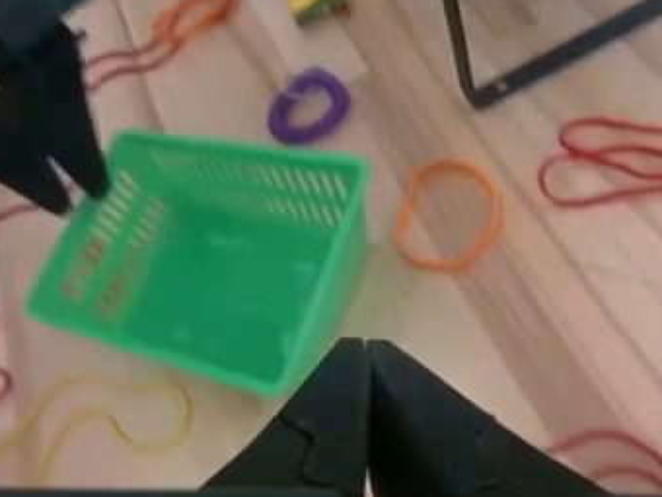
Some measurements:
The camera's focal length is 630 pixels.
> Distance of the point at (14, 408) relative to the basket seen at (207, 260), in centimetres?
13.8 cm
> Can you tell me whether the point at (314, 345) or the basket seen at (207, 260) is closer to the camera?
the point at (314, 345)
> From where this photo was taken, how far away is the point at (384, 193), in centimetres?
34.2 cm
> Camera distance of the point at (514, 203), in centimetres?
31.6 cm
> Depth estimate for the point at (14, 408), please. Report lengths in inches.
13.8 in
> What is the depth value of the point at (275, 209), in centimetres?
33.8 cm
